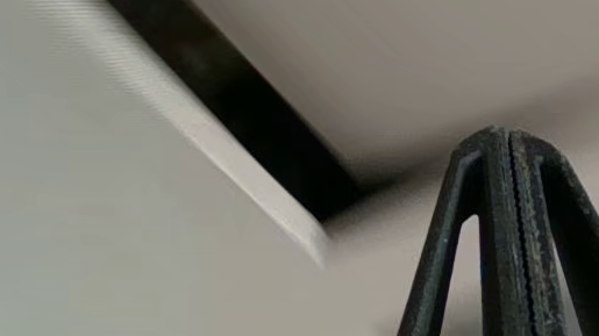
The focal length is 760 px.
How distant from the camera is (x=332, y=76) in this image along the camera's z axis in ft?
0.842

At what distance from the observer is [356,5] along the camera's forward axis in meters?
0.232

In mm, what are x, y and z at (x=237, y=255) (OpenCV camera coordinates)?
(-24, 37, 328)

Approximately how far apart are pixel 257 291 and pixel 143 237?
2.10 inches

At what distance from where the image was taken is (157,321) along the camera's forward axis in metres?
0.386

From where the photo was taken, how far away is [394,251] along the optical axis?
0.967 ft

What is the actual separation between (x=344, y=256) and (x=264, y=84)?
0.079m

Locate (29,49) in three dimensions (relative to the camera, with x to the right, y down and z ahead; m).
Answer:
(-0.091, -0.041, 0.282)

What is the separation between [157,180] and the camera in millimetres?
309

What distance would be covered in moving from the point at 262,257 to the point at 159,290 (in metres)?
0.066

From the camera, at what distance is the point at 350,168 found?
283 mm

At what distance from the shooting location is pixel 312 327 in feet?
1.150

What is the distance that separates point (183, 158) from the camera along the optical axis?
0.296 meters

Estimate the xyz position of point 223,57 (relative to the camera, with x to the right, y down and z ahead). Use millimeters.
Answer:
(-24, -38, 269)

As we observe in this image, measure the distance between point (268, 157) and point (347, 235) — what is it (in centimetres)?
4.3

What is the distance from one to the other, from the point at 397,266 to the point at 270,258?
55mm

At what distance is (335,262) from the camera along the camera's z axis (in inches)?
12.22
